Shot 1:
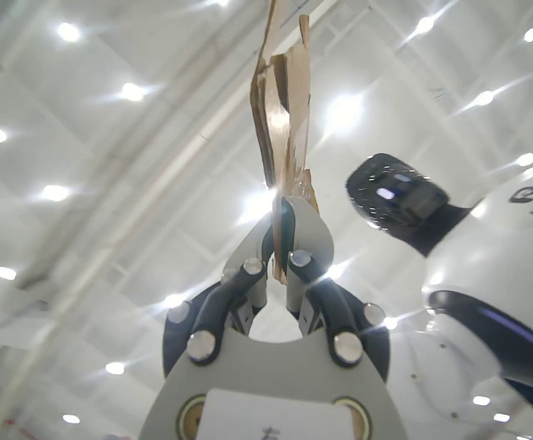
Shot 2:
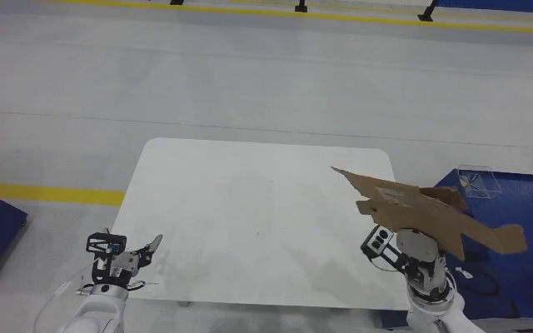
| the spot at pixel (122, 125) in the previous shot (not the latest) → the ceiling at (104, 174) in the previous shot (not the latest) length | 101 centimetres. |
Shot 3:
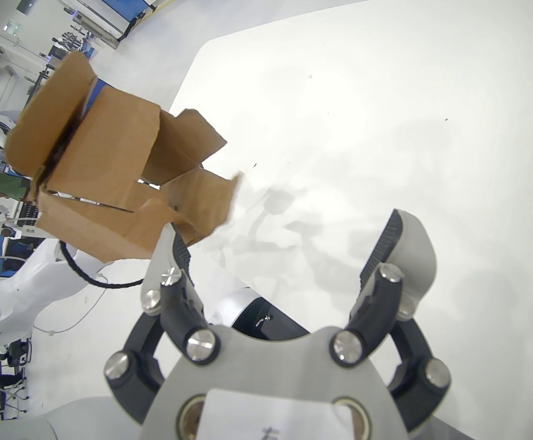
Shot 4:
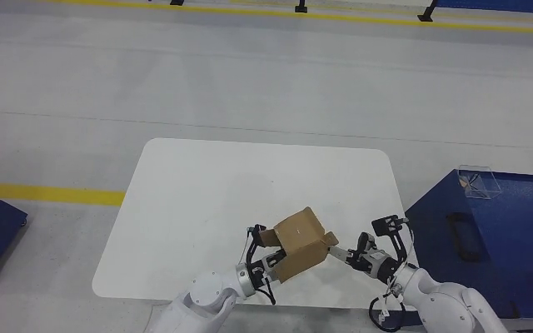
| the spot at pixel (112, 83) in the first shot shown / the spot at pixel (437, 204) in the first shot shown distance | 482 centimetres. |
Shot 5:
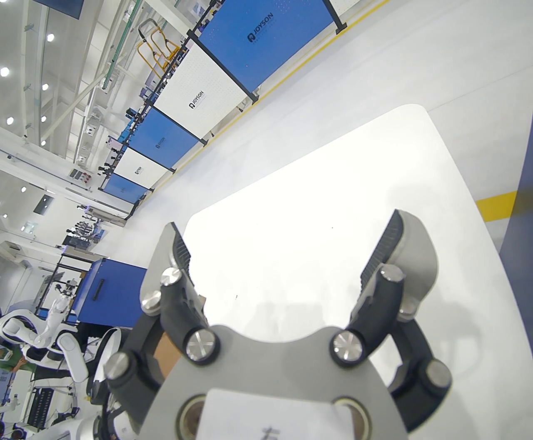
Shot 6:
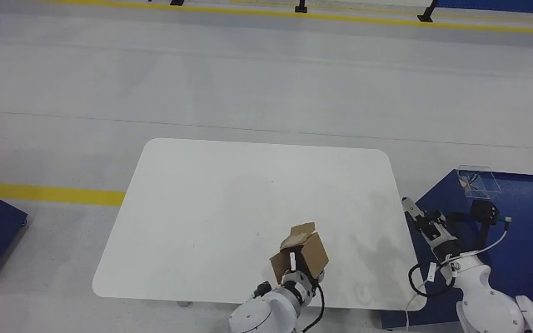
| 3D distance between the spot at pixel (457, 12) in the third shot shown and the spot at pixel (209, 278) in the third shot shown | 139 centimetres. |
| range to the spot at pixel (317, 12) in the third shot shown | 44 centimetres. |
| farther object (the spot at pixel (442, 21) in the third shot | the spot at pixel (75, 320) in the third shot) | The spot at pixel (75, 320) in the third shot. |
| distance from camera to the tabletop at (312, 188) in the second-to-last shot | 52 centimetres. |
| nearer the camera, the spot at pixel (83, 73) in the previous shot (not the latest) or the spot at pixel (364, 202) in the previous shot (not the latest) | The spot at pixel (364, 202) in the previous shot (not the latest). |
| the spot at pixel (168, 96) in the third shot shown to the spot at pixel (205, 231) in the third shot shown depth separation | 221 centimetres. |
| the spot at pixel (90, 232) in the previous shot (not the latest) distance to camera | 533 centimetres. |
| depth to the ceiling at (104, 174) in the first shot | 371 centimetres. |
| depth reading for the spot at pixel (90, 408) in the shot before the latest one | 248 centimetres. |
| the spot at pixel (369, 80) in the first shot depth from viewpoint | 384 centimetres. |
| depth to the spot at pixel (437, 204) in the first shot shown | 40 centimetres. |
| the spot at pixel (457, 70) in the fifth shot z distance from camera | 112 centimetres. |
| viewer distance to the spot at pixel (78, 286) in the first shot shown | 379 centimetres. |
